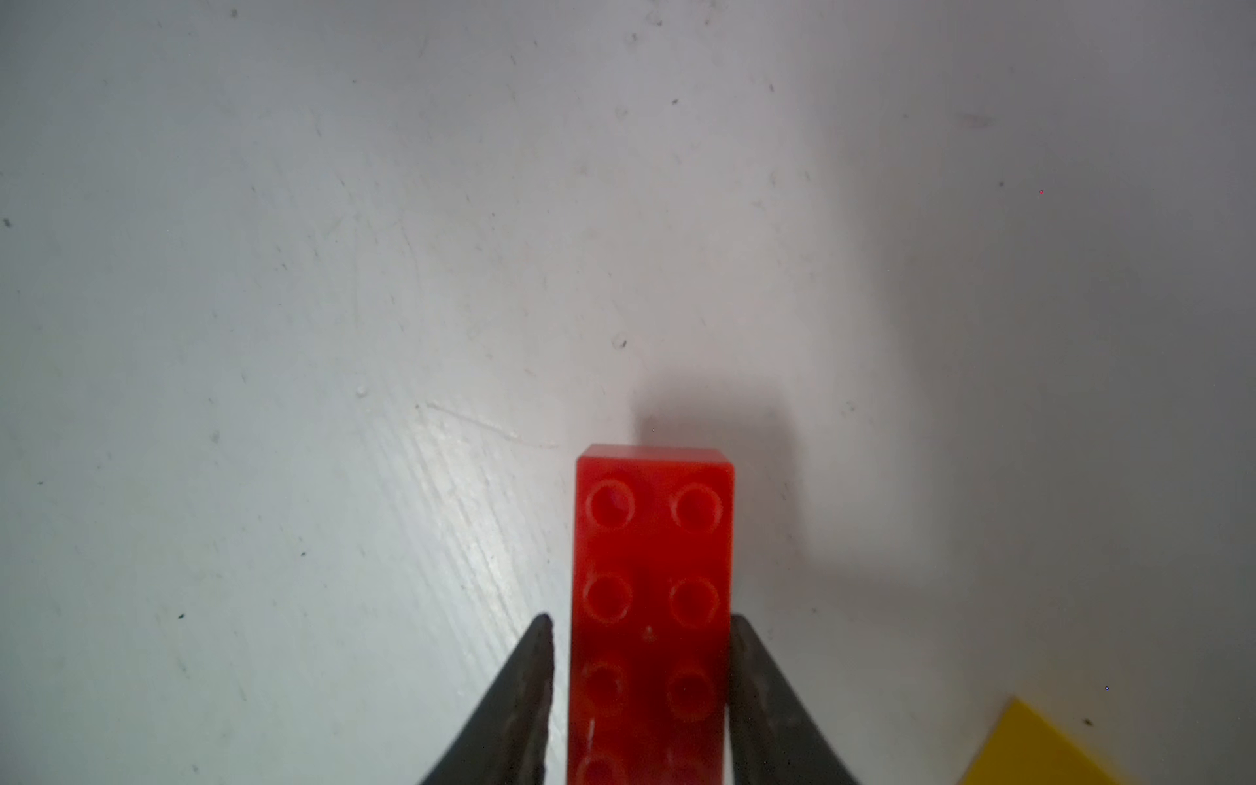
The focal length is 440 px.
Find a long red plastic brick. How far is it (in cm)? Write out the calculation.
Location: (651, 494)
Opposite edges: (571, 614), (728, 619)
Span in the image = √((728 - 571)² + (619 - 614)²) = 157 px
True span ≈ 2.9 cm
Distance = focal length · true span / span in the image = 440 · 2.9 / 157 = 8.1 cm
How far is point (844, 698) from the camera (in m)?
0.12
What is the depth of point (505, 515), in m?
0.12
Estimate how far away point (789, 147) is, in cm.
11.9
